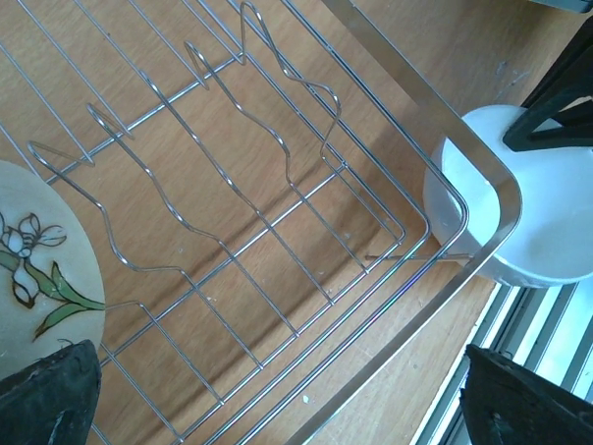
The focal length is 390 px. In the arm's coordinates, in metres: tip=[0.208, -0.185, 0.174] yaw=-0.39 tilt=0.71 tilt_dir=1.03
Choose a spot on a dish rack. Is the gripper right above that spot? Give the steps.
Dish rack: at (212, 421)
Spot straight below the gripper: (247, 343)
Error right in the image: about -0.021 m
Error up in the image: about -0.049 m
Image right, in the arm's axes = (cos(yaw), sin(yaw)) = (cos(-0.39), sin(-0.39)) = (0.925, -0.380)
Image up, in the arm's axes = (-sin(yaw), cos(yaw)) = (0.380, 0.925)
Move = error right * image right + error up * image up = -0.021 * (0.925, -0.380) + (-0.049) * (0.380, 0.925) = (-0.038, -0.037) m
Target = tip + move = (0.208, -0.185) + (-0.038, -0.037) = (0.170, -0.222) m
Distance to move = sqrt((-0.038)^2 + (-0.037)^2) = 0.053 m
Lined up (within 0.02 m)? 0.053 >= 0.02, so no
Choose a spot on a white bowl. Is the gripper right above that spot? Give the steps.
White bowl: at (548, 250)
Spot straight below the gripper: (247, 343)
Error right in the image: about 0.196 m
Error up in the image: about 0.061 m
Image right, in the arm's axes = (cos(yaw), sin(yaw)) = (cos(-0.39), sin(-0.39)) = (0.925, -0.380)
Image up, in the arm's axes = (-sin(yaw), cos(yaw)) = (0.380, 0.925)
Move = error right * image right + error up * image up = 0.196 * (0.925, -0.380) + 0.061 * (0.380, 0.925) = (0.204, -0.018) m
Target = tip + move = (0.208, -0.185) + (0.204, -0.018) = (0.412, -0.203) m
Distance to move = sqrt(0.204^2 + (-0.018)^2) = 0.205 m
Lined up (within 0.02 m)? 0.205 >= 0.02, so no
